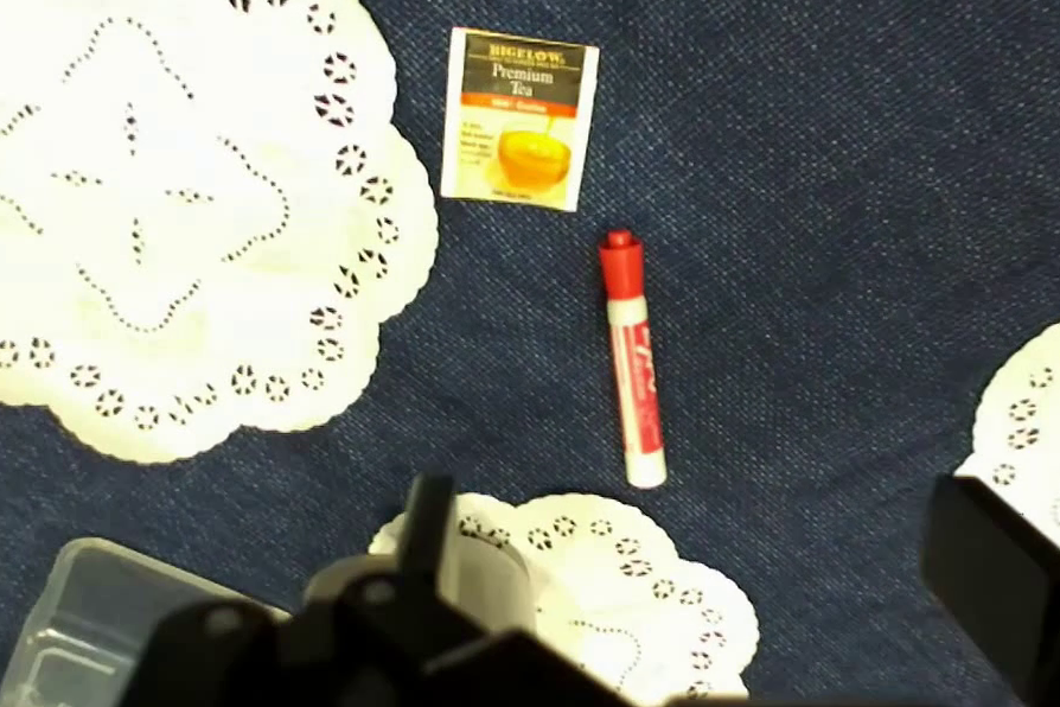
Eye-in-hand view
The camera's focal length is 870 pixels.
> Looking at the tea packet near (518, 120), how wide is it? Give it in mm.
I'd estimate 57 millimeters.
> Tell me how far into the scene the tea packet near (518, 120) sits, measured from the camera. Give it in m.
Maybe 0.346 meters.
